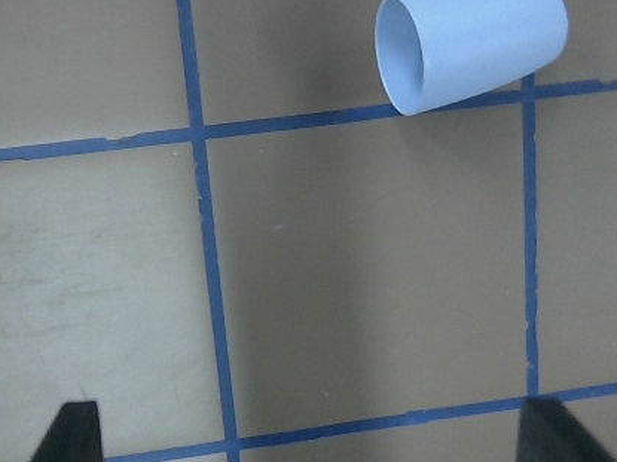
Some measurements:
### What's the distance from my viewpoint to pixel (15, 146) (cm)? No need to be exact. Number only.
47

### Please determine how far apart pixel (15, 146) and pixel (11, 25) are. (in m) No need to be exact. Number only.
0.08

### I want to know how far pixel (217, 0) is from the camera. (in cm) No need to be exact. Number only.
48

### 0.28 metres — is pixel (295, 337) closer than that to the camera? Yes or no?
no

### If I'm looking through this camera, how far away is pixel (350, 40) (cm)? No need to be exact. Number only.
50

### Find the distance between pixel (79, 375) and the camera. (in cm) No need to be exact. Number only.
51

